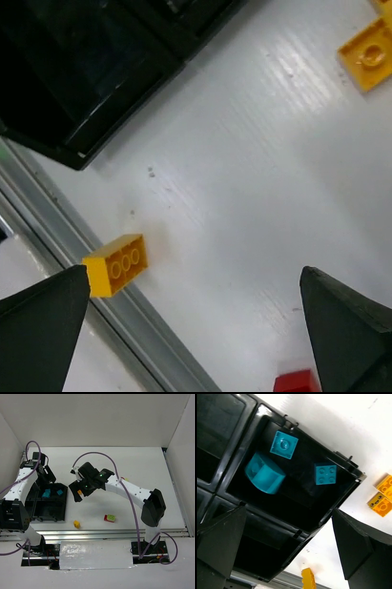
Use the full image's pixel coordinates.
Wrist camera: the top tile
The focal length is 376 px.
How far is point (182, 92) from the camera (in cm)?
28.8
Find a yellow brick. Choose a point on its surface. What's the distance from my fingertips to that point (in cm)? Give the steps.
Where the fingertips would meet: at (192, 274), depth ≈ 14.9 cm
Yellow brick: at (115, 265), depth ≈ 28.9 cm
Forward = object depth − fingertip depth = 28.9 − 14.9 = 14.0 cm
Right of the fingertips ≈ -6.5 cm
Down from the fingertips ≈ 1.1 cm
Straight-line distance = √(forward² + right² + down²) = √(14.0² + (-6.5)² + 1.1²) = 15.5 cm
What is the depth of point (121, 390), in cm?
37.5
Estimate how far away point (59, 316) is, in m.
0.120
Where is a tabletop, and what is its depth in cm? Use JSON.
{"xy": [258, 192], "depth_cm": 29.1}
